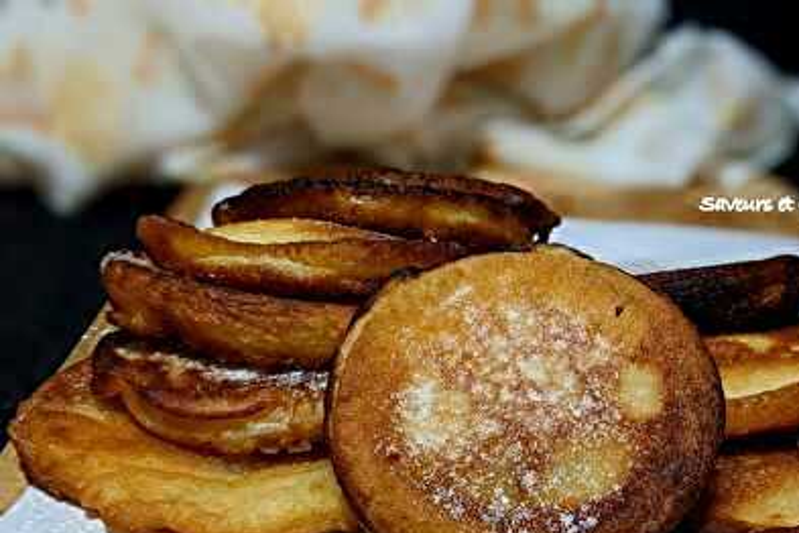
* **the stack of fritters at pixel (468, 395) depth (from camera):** 17 inches
